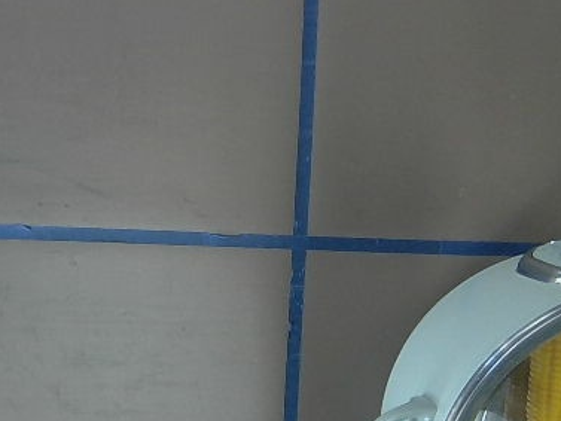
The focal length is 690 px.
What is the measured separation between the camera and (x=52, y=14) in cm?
46.0

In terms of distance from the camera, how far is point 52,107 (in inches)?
18.27

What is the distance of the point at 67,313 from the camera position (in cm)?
47.3

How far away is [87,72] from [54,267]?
135mm

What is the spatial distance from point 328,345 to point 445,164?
0.15 meters

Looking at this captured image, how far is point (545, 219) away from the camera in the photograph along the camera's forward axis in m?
0.48

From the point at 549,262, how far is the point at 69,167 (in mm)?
310

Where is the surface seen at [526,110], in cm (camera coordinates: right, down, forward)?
(16.4, -6.6, 48.0)

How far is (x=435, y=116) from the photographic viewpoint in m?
0.48

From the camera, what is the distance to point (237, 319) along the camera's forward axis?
1.573 ft

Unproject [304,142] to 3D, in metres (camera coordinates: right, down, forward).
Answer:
(0.016, -0.046, 0.474)

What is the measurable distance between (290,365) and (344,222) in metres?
0.11

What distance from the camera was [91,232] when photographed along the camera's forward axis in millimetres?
471

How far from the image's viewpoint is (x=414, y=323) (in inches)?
19.12

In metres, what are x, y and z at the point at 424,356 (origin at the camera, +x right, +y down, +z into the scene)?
(0.087, 0.088, 0.414)

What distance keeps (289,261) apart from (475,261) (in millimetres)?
129

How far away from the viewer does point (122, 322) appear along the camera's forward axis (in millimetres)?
476
